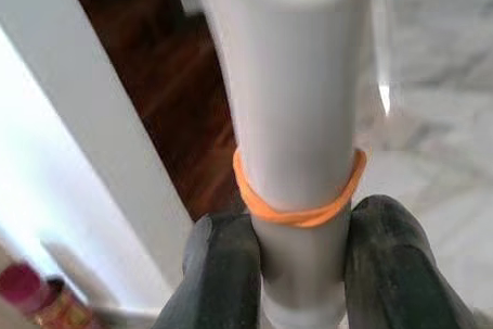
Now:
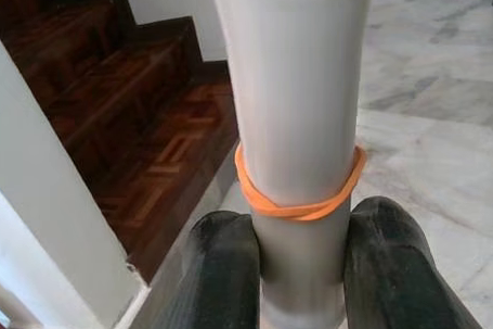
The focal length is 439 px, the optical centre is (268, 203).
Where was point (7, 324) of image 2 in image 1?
[85, 302]
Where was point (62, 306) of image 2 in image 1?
[141, 283]
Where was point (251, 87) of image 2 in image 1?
moved
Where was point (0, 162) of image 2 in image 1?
[90, 143]
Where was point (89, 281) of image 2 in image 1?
[167, 259]
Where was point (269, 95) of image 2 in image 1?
moved
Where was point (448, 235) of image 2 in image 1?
out of view
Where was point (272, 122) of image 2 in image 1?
moved
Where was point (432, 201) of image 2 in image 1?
out of view
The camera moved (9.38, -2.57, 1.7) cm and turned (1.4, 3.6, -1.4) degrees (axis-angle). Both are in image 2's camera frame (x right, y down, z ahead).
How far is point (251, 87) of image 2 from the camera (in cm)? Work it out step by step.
Same point in image 1: it moved, so can't triangulate
Depth by eye ~ 6.4 cm
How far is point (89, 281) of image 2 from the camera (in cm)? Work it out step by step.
Same point in image 1: (167, 259)
Lens distortion: small
Without the rotation = (167, 259) rotated by (-1.4, -3.6, 1.4) degrees = (136, 268)
Shift in x = 136 - 89 = 47 px
Pixels from centre = 136 - 268 = -132 px
Depth = (focal length * move right - pixels from centre * move ahead) / shift = (439 * 9.38 - (-132) * 1.7) / 47 = (4117.82 - (-224.4)) / 47 = 4342.22 / 47 = 92.4 cm
